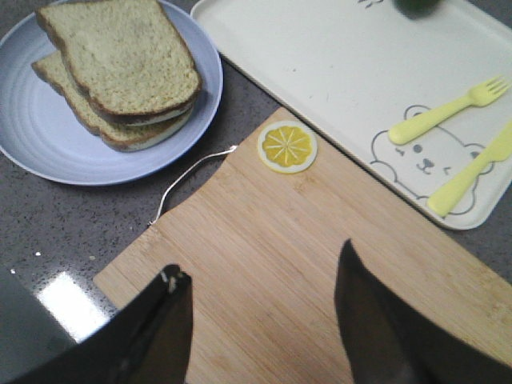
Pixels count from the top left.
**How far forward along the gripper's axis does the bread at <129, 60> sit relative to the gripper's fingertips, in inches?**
11.0

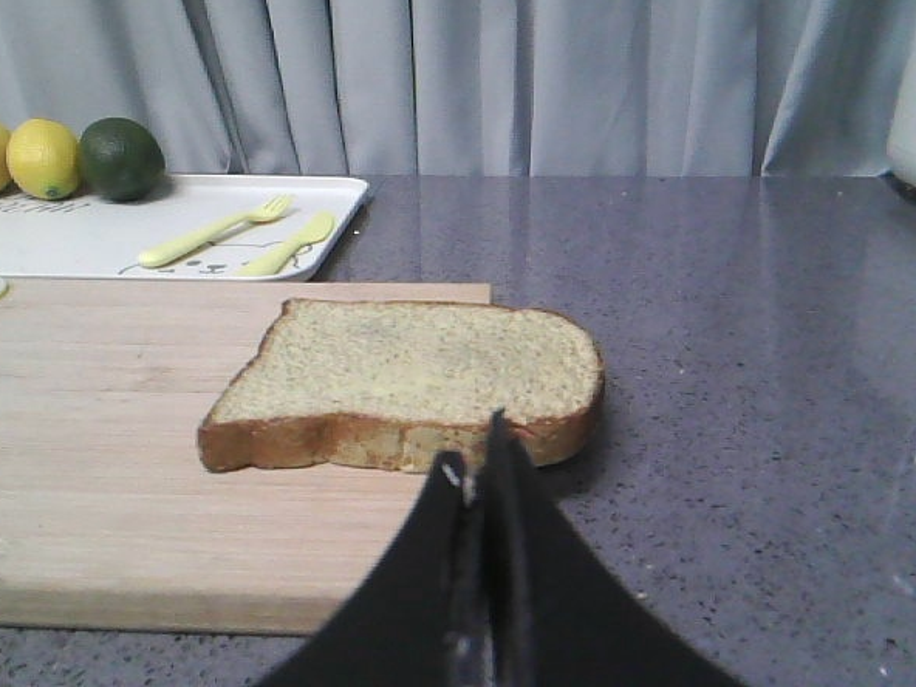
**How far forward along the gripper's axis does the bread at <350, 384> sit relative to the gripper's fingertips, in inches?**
6.2

